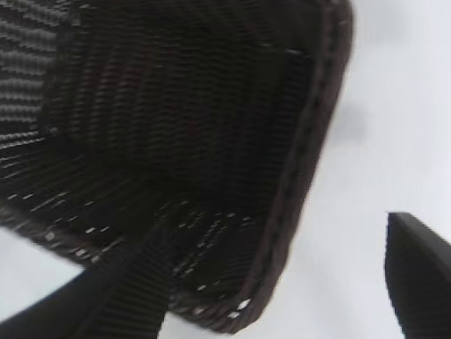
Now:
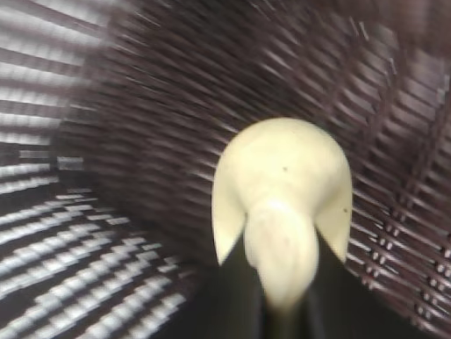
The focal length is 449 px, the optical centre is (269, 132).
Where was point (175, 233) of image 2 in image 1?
[105, 153]
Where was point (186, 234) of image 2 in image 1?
[111, 153]
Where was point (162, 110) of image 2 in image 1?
[90, 92]
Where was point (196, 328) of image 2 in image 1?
on the gripper
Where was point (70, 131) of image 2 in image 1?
[45, 114]
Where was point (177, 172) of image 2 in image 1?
[102, 122]
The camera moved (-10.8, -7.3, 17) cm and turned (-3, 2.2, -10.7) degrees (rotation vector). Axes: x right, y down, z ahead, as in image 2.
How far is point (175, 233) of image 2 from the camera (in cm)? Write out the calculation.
In image 1: (105, 153)
Lens distortion: small
With the camera's turn undone = (105, 153) rotated by (3, -2.2, 10.7) degrees = (86, 97)
Shift in y = 97 − 233 = -136 px
Pixels from centre = 97 − 132 = -35 px
Depth = (focal length × move down − pixels from centre × move ahead) / shift = (449 × (-7.3) − (-35) × 17) / (-136) = (-3277.7 − (-595)) / (-136) = -2682.7 / (-136) = 19.7 cm
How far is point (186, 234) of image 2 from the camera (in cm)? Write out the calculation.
In image 1: (111, 153)
Lens distortion: small
With the camera's turn undone = (111, 153) rotated by (3, -2.2, 10.7) degrees = (92, 98)
Shift in y = 98 − 234 = -136 px
Pixels from centre = 98 − 132 = -34 px
Depth = (focal length × move down − pixels from centre × move ahead) / shift = (449 × (-7.3) − (-34) × 17) / (-136) = (-3277.7 − (-578)) / (-136) = -2699.7 / (-136) = 19.9 cm
